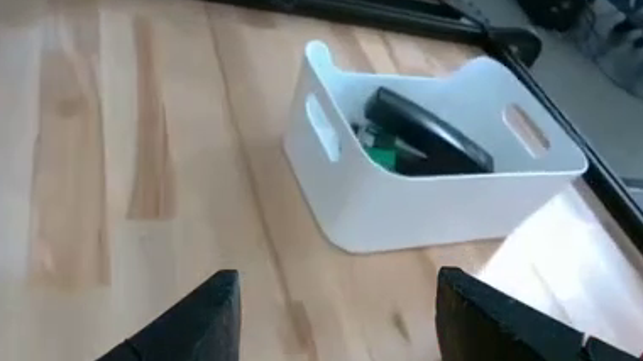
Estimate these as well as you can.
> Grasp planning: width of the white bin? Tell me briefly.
8.5 inches
